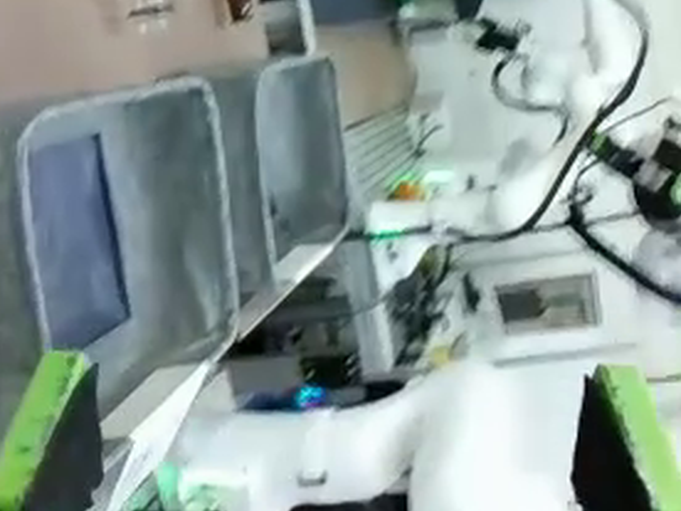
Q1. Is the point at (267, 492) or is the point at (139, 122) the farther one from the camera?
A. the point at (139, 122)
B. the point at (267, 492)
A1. B

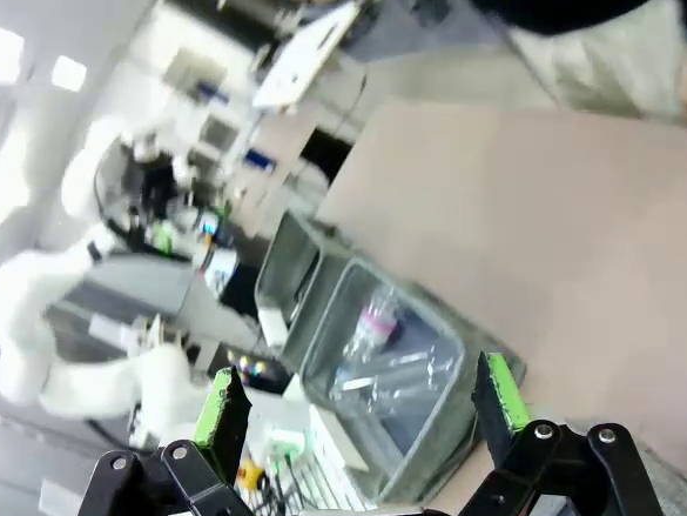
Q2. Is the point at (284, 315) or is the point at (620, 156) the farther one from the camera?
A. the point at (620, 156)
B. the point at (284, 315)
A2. B

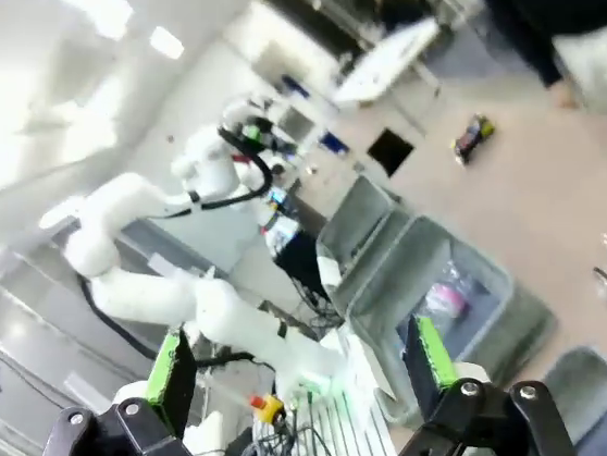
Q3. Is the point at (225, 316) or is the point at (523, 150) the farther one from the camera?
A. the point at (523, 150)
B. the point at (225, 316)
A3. B

